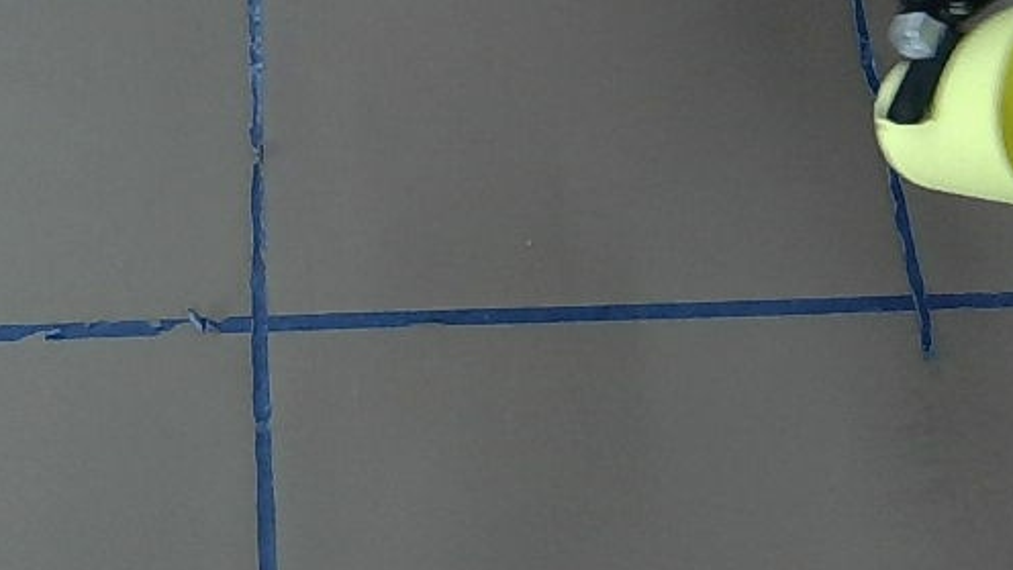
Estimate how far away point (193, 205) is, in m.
0.87
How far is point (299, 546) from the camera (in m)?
0.78
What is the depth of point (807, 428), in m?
0.82
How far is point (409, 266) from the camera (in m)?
0.85
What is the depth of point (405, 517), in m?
0.79
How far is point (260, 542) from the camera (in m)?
0.78
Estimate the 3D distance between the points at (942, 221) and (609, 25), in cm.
24.2
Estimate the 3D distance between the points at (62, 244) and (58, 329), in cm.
5.4
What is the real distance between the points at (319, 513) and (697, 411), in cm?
22.8
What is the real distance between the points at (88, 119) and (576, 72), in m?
0.31
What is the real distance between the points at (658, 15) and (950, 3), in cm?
40.9
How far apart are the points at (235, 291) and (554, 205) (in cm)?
20.4
